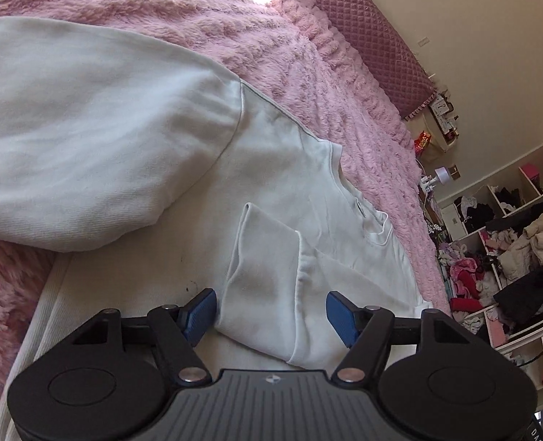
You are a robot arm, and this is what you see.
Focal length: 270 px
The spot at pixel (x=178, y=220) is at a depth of 15 centimeters.
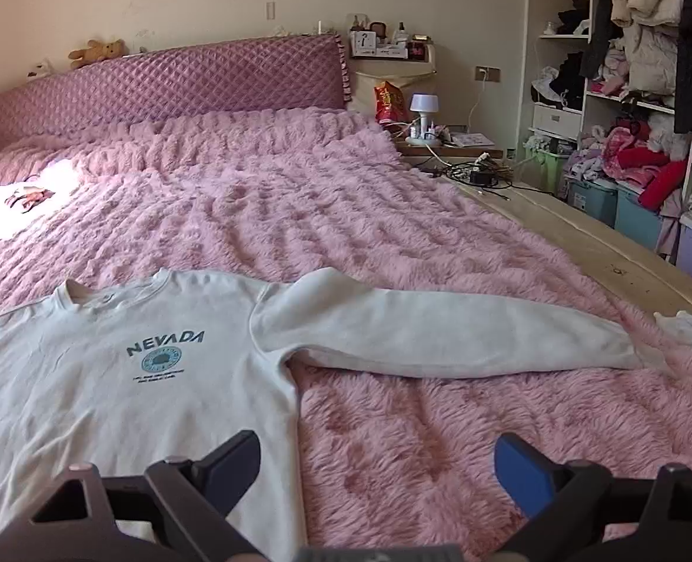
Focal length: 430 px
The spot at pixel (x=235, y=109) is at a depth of 195 centimeters.
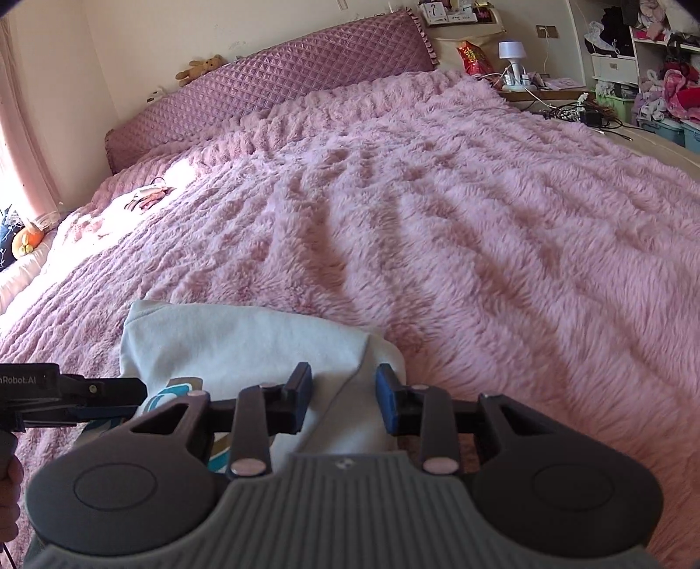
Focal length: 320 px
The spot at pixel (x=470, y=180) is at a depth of 35 centimeters.
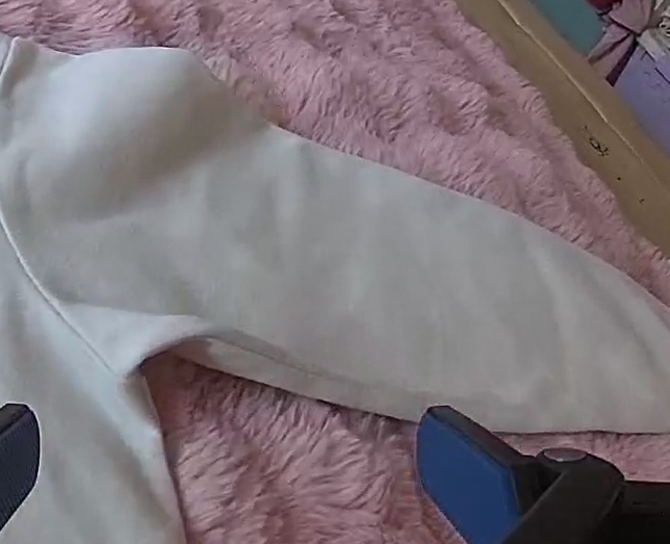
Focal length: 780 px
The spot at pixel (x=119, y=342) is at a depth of 25 centimeters.
